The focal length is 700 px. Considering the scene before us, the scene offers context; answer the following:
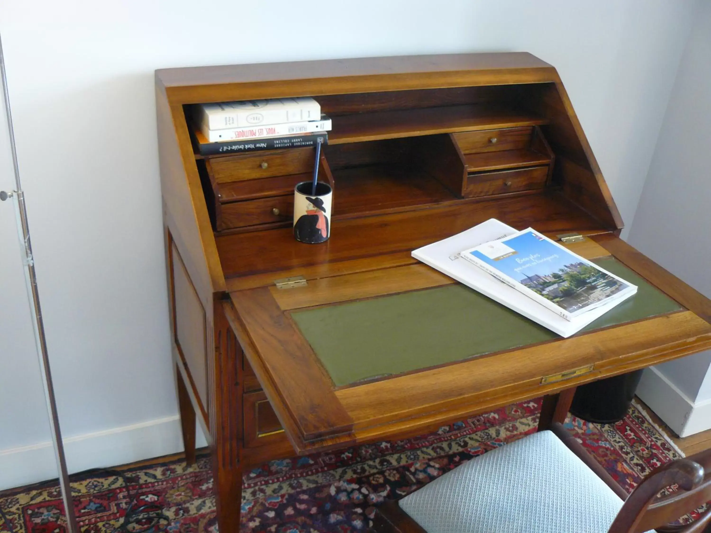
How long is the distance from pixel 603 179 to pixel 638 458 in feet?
3.03

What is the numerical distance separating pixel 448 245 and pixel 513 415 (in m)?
0.98

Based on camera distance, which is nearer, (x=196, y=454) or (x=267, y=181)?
(x=267, y=181)

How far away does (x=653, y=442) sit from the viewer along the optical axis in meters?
2.14

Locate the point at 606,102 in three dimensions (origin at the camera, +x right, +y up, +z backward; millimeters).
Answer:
(713, 466, -1987)

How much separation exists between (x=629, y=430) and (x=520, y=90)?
45.0 inches

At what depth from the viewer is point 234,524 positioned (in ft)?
4.93

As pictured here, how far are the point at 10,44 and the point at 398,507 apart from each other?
1.16 metres

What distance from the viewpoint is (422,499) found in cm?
128

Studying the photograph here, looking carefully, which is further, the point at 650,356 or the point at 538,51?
the point at 538,51

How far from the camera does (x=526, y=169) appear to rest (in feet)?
5.44

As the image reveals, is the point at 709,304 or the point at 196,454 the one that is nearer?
the point at 709,304

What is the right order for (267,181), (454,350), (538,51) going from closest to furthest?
(454,350)
(267,181)
(538,51)

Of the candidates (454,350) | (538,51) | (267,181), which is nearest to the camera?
(454,350)

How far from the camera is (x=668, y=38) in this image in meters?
1.94

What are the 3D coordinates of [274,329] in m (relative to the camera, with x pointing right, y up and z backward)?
(-0.13, -0.10, -1.14)

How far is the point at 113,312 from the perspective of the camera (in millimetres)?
1739

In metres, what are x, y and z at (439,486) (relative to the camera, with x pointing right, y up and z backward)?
(0.15, -0.41, -1.29)

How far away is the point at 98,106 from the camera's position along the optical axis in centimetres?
149

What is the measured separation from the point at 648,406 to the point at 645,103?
97cm

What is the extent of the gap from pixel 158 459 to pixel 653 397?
5.09ft

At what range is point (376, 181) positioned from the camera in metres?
1.67

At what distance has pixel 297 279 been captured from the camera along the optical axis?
4.22 feet
